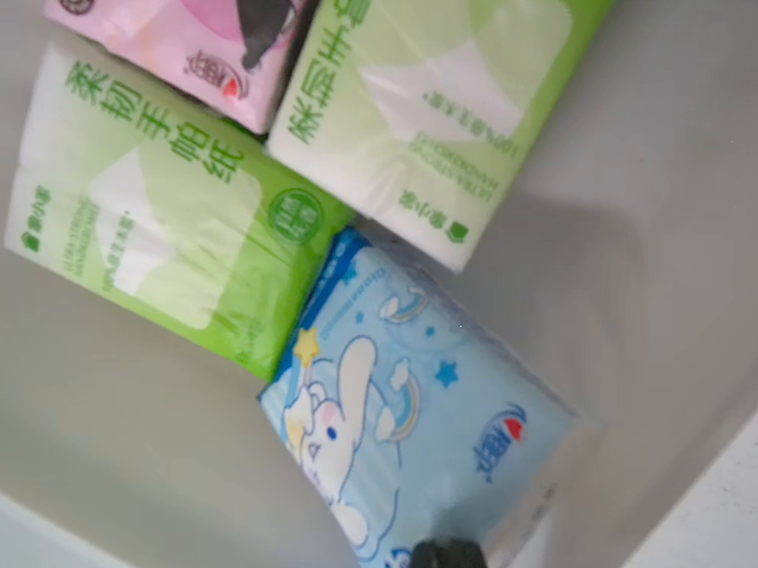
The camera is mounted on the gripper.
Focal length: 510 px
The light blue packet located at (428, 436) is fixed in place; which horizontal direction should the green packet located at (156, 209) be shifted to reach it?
right
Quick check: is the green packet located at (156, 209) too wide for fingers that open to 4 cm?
Yep.
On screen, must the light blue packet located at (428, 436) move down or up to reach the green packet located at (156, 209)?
up
